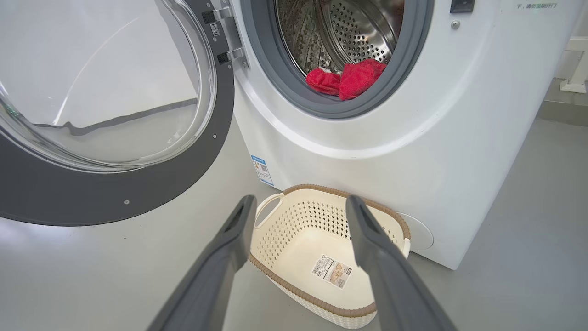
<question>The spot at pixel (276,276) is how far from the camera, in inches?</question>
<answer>I'd say 17.0in.</answer>
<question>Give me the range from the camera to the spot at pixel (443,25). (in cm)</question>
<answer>That's 24.5cm.</answer>
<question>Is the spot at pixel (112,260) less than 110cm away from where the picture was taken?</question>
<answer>yes</answer>
